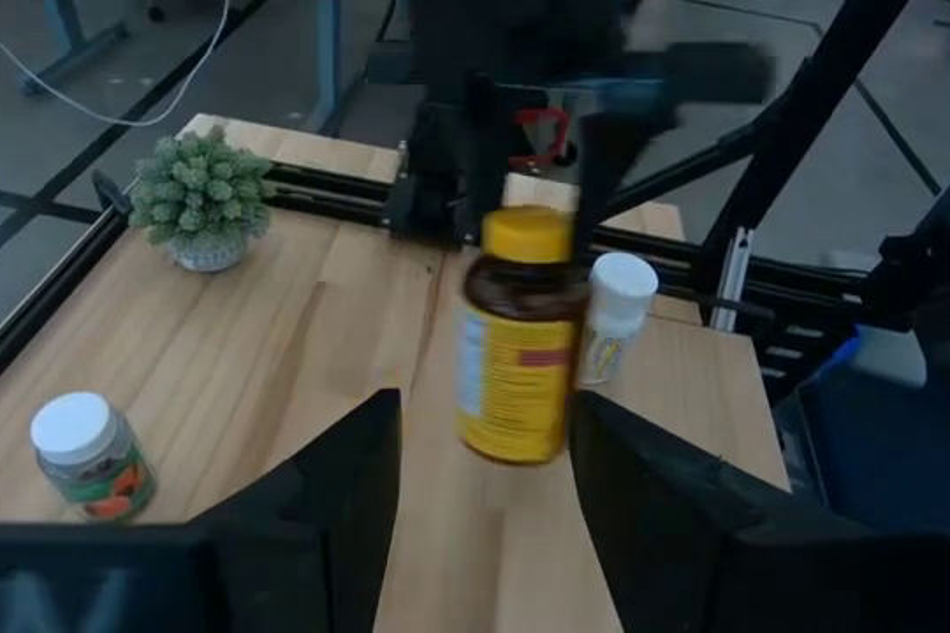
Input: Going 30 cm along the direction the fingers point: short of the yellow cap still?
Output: nope
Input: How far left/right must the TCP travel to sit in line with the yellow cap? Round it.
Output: Approximately 3 cm right.
